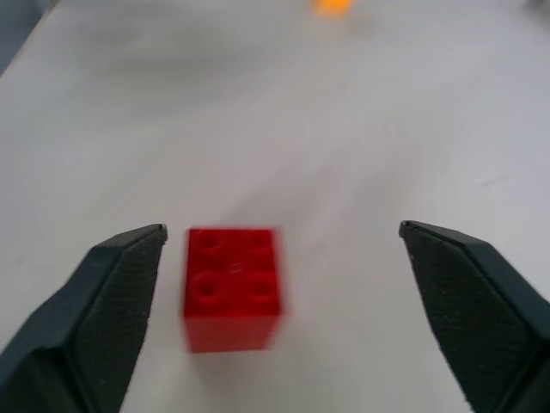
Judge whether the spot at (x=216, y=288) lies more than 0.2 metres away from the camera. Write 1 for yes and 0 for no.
0
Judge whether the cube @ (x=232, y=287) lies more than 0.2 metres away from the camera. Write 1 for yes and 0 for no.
0
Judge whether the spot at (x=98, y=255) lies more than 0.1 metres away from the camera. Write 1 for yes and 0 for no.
0
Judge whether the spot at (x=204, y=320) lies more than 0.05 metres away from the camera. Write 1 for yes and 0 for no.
1
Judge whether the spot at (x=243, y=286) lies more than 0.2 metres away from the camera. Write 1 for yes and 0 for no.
0
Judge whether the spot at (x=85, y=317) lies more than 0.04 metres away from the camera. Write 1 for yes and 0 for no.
1
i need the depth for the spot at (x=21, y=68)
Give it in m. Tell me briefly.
The estimated depth of the spot at (x=21, y=68) from the camera is 0.228 metres.
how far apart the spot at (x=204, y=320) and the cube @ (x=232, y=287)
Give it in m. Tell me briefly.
The spot at (x=204, y=320) and the cube @ (x=232, y=287) are 0.013 metres apart.
